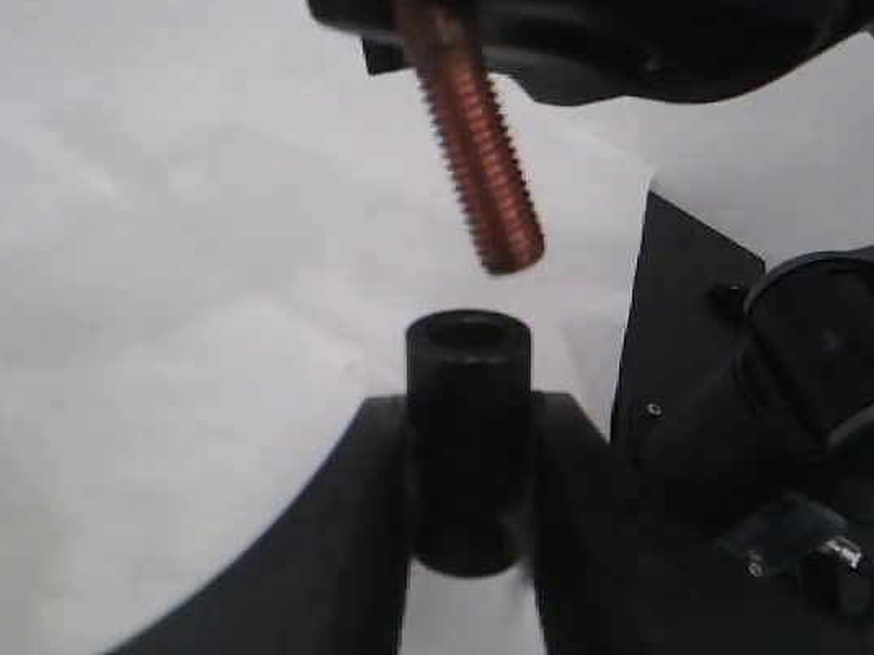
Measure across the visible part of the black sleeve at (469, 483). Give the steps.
Real size ≈ 3.5 cm
Opposite edges: (469, 311), (469, 577)
Size in pixels = 577 - 311 = 266 px
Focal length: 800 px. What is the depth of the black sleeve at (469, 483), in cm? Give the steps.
Distance = focal length · real size / size in pixels = 800 · 3.5 / 266 = 10.5 cm
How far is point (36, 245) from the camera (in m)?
0.375
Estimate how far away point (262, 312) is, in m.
0.409
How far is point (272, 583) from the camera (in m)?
0.071
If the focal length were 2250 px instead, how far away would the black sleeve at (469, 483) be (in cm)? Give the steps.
Distance = focal length · real size / size in pixels = 2250 · 3.5 / 266 = 29.6 cm
